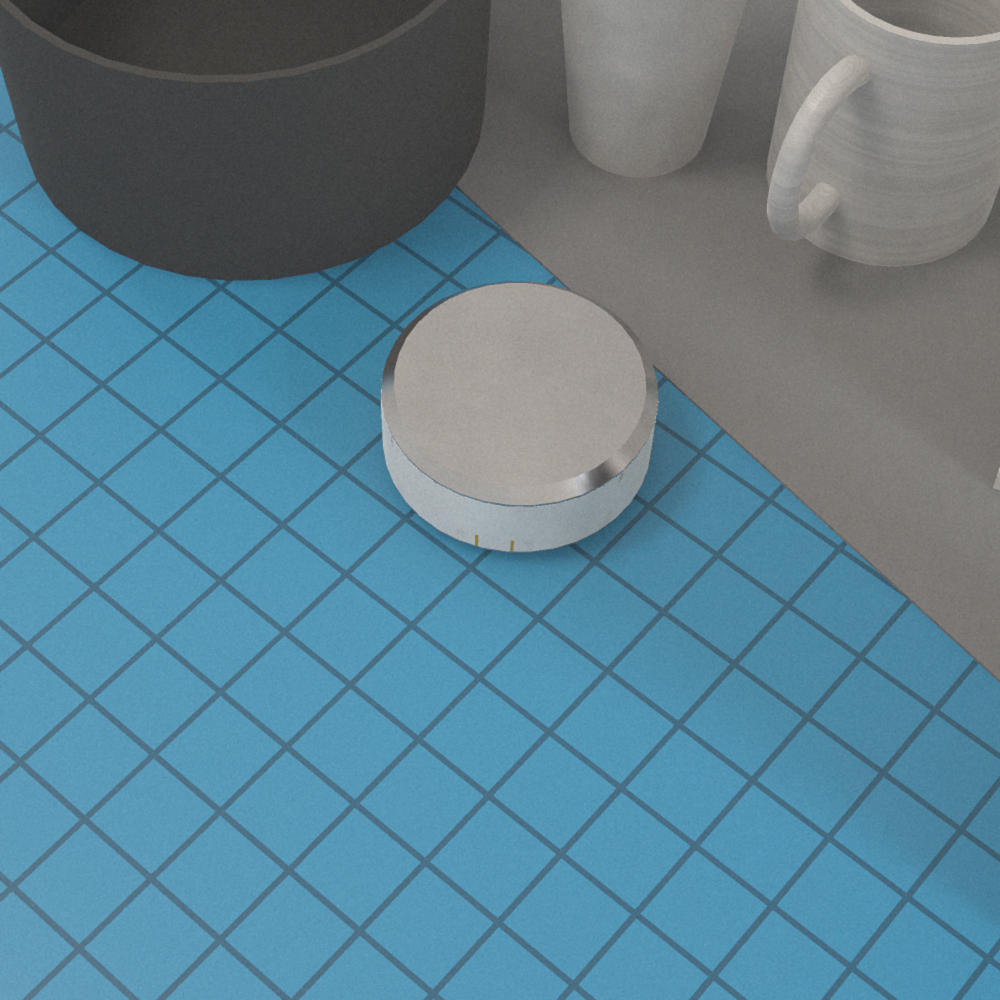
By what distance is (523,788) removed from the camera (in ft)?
1.899

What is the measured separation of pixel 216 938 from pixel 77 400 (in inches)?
7.48

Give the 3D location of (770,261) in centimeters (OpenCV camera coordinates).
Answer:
(9.2, -8.1, 68.7)

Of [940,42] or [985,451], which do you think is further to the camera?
[985,451]

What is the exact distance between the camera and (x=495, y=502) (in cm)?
59.5

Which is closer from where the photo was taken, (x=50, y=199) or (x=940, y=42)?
(x=940, y=42)

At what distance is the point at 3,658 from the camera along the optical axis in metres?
0.598

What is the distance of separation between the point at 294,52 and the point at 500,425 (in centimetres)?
20.1

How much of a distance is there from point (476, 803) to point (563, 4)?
0.868 feet

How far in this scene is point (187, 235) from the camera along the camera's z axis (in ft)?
2.160

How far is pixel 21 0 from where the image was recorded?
2.296 ft

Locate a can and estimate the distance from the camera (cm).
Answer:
[518,416], 60.7 cm

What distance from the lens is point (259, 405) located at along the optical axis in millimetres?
650

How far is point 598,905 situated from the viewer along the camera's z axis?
56.0 centimetres

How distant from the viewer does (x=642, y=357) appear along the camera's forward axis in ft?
2.039

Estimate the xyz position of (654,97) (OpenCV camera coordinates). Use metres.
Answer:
(0.051, -0.133, 0.667)

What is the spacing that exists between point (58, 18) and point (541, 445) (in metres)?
0.268

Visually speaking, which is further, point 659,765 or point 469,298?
point 469,298
